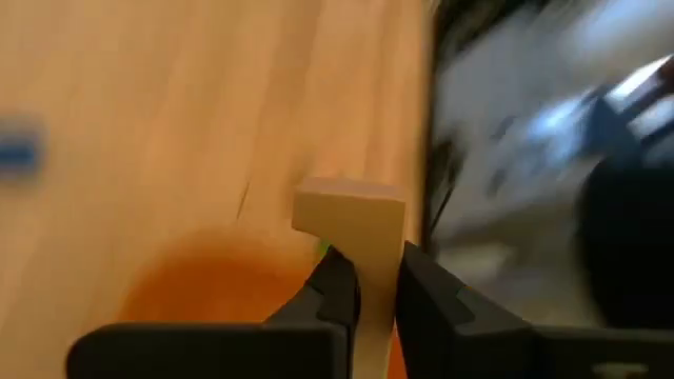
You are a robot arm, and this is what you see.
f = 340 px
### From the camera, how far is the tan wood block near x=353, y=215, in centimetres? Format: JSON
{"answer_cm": 8.4}

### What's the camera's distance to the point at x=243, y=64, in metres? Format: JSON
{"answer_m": 0.399}

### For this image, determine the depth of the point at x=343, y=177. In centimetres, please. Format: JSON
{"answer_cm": 43.9}

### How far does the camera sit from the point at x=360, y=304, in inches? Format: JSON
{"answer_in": 3.4}

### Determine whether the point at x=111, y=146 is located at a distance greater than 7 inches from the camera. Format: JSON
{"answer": true}

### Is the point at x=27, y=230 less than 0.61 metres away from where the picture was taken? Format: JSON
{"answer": true}

